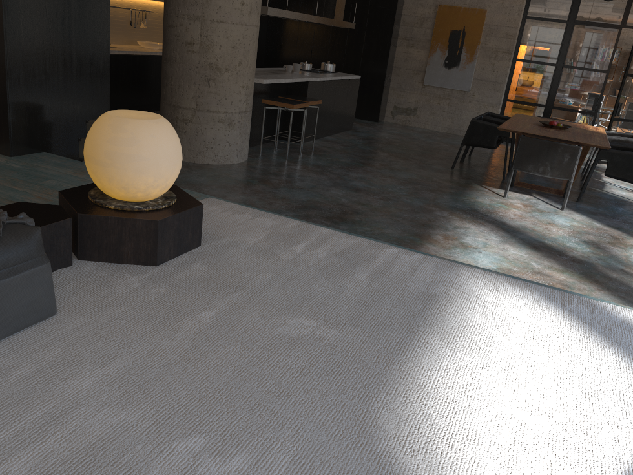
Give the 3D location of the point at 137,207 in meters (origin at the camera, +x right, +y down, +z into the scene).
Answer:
(-0.84, -0.14, 2.70)

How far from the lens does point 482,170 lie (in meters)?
8.35

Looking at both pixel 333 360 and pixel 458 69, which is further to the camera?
pixel 458 69

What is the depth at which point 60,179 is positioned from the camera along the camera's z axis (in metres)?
3.80

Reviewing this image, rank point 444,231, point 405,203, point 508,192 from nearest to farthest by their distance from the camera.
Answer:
point 444,231 → point 405,203 → point 508,192

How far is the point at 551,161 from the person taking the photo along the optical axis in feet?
21.9

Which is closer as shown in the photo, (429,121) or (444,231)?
(444,231)

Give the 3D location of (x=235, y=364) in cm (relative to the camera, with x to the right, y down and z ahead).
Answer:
(-28, 45, 201)

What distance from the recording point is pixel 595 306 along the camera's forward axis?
9.62 feet

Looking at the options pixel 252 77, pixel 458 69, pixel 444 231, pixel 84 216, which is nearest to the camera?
pixel 84 216

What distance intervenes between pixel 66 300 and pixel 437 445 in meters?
1.52

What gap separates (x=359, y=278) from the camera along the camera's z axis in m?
2.88

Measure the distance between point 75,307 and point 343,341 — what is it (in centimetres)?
106

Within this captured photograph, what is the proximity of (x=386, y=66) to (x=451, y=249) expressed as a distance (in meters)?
7.30

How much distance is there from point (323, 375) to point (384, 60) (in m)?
10.2

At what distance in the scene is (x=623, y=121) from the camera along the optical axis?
10166 millimetres

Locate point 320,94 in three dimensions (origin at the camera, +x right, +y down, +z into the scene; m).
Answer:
(0.06, -2.17, 8.66)

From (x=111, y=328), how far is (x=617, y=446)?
1792mm

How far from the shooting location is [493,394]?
205cm

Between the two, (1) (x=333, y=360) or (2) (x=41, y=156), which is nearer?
(1) (x=333, y=360)

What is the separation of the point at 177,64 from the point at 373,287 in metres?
4.47

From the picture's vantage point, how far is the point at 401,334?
7.78 feet

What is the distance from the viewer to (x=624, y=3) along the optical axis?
32.8 ft
